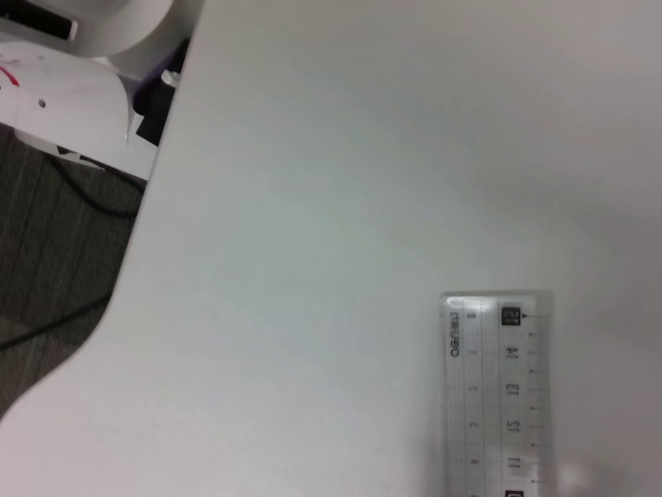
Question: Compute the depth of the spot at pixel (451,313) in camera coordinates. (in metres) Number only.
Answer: 0.178

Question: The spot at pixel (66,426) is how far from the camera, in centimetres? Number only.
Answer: 19.9

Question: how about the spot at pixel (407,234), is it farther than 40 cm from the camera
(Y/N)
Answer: N.

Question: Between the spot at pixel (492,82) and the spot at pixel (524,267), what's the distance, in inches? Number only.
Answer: 2.0

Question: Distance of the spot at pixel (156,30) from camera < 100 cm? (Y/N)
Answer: Y.

